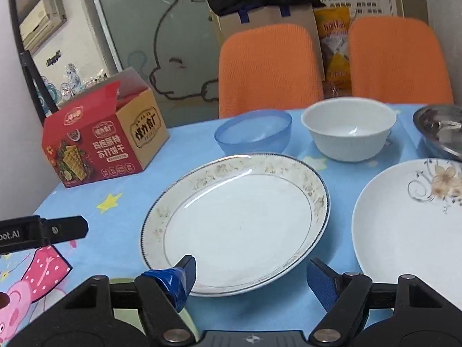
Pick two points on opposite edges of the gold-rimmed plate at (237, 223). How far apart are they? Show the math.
Real span ~ 16.3 cm
Opposite edges: (146, 265), (324, 183)
Span in the image = sqrt((324 - 146)**2 + (265 - 183)**2) = 196 px
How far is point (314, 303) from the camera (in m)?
0.165
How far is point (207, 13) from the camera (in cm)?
107.3
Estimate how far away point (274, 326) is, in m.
0.158
